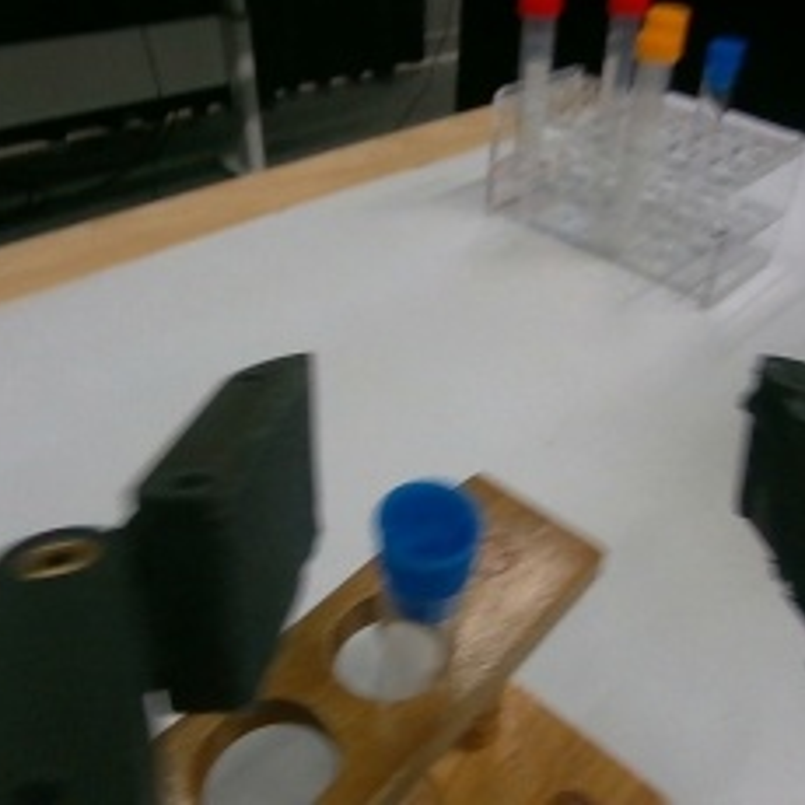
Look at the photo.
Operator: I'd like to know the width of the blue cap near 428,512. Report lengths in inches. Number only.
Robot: 0.6
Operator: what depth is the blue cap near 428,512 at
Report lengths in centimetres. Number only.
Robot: 11.9
